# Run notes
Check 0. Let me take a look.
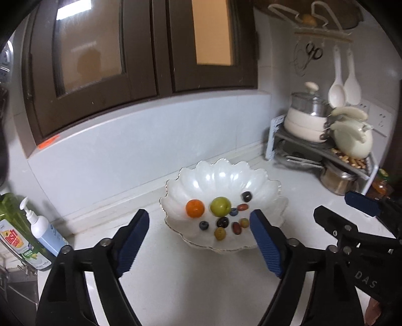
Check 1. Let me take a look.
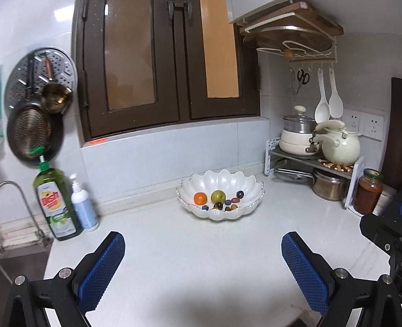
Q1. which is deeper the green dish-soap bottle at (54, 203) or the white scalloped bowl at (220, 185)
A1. In terms of distance to the camera, between the green dish-soap bottle at (54, 203) and the white scalloped bowl at (220, 185) the larger belongs to the white scalloped bowl.

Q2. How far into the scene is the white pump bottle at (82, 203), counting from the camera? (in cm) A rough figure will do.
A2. The white pump bottle at (82, 203) lies at roughly 48cm from the camera.

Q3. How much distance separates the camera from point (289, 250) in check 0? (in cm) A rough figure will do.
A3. Seen from the camera, point (289, 250) in check 0 lies at a depth of 7cm.

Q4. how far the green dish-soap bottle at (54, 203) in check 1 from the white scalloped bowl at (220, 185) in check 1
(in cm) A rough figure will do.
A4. A string stretched from the green dish-soap bottle at (54, 203) in check 1 to the white scalloped bowl at (220, 185) in check 1 would measure 58cm.

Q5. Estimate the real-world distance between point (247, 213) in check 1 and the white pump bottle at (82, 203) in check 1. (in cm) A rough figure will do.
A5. The Euclidean distance from point (247, 213) in check 1 to the white pump bottle at (82, 203) in check 1 measures 51cm.

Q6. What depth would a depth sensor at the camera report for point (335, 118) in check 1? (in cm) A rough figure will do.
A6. The depth at point (335, 118) in check 1 is 59cm.

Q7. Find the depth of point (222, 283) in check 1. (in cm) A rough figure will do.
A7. From where the picture was taken, point (222, 283) in check 1 is about 33cm away.

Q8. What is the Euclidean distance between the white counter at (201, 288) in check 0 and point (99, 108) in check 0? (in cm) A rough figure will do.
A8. Between the white counter at (201, 288) in check 0 and point (99, 108) in check 0, the distance is 45cm.

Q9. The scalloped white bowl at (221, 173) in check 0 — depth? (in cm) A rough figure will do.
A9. The camera's distance to the scalloped white bowl at (221, 173) in check 0 comes out to 45cm.

